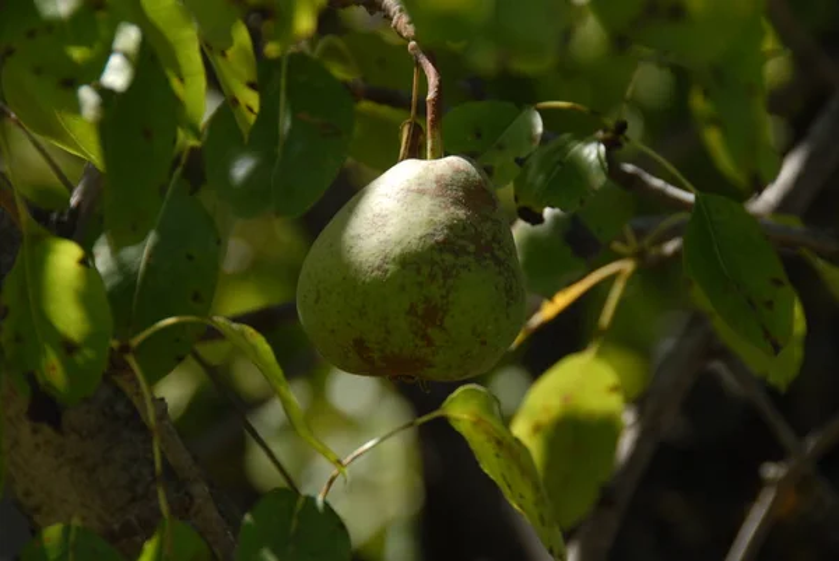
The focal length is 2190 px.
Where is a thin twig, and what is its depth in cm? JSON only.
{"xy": [245, 419], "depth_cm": 68.5}
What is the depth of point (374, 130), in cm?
77.3
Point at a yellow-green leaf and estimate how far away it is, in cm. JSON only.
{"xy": [572, 431], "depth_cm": 78.3}
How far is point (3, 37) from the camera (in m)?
0.571
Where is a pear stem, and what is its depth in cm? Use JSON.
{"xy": [431, 102], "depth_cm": 58.8}
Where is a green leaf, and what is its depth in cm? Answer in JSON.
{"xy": [164, 280], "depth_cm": 67.3}
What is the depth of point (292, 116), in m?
0.659
